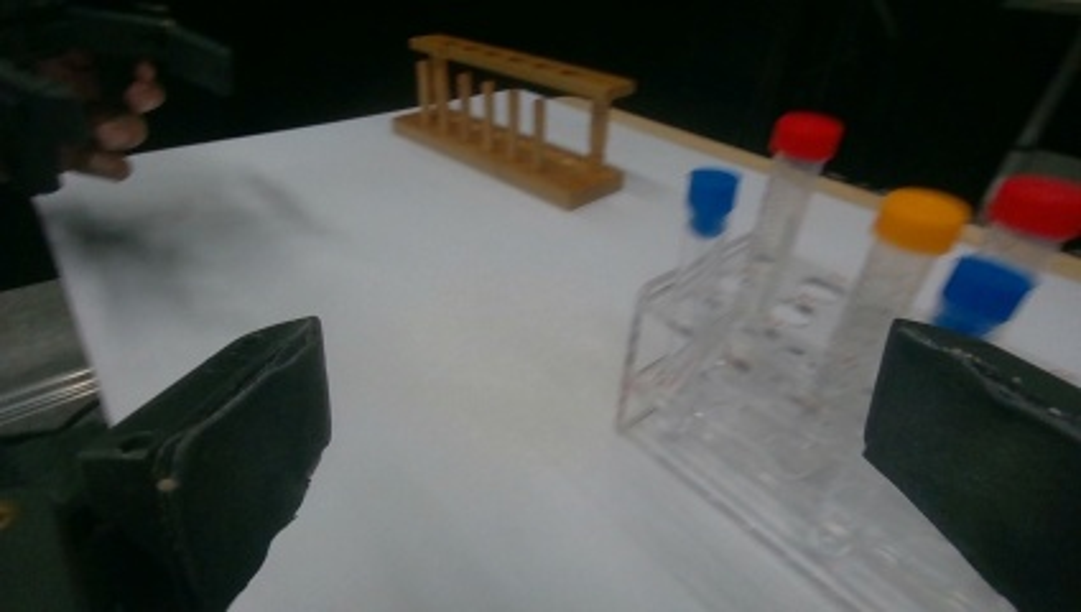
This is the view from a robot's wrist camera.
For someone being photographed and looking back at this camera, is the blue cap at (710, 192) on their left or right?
Left
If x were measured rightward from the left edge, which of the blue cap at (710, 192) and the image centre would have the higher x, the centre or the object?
The object
